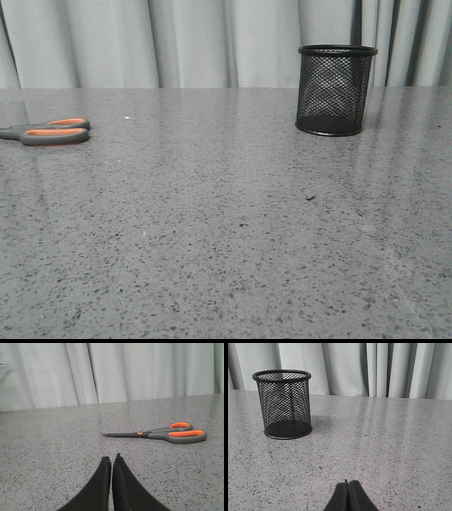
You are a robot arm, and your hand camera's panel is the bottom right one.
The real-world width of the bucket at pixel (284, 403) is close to 7.4cm.
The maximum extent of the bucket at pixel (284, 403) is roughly 12.2cm.
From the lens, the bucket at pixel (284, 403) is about 32.6cm away.
